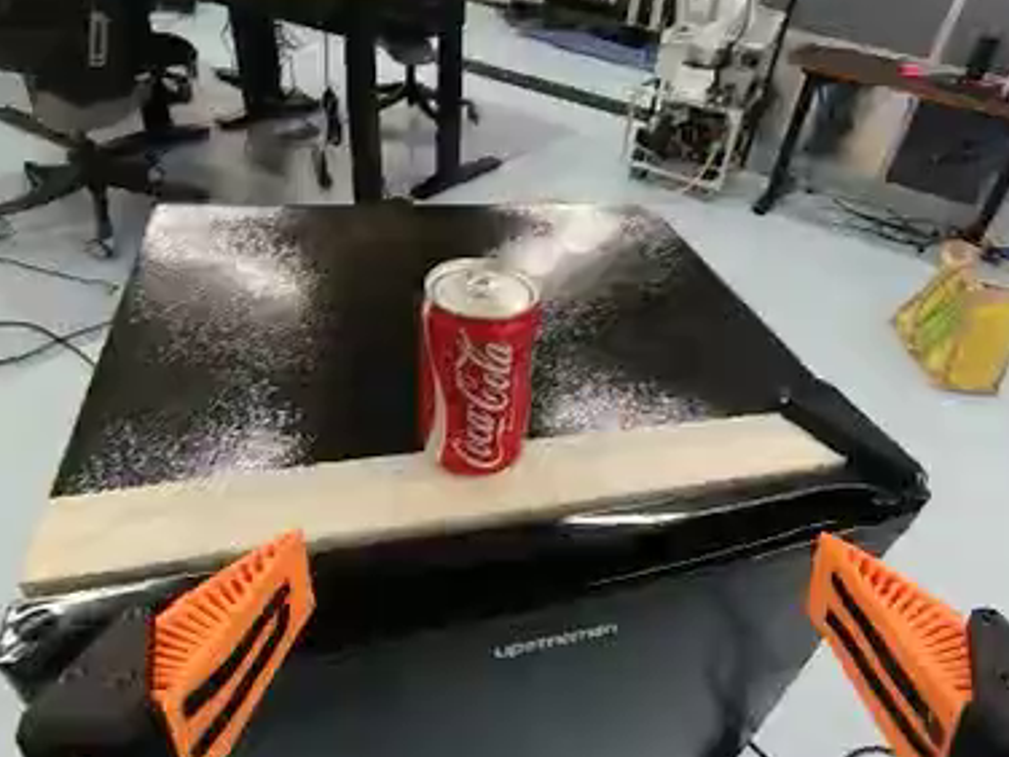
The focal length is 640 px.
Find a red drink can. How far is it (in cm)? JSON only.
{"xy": [481, 371], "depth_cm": 30.9}
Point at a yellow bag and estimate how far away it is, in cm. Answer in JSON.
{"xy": [967, 323], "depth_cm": 191.3}
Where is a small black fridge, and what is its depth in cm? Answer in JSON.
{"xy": [479, 755], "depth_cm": 42.6}
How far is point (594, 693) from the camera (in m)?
0.41
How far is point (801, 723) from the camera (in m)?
1.11
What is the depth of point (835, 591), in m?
0.17
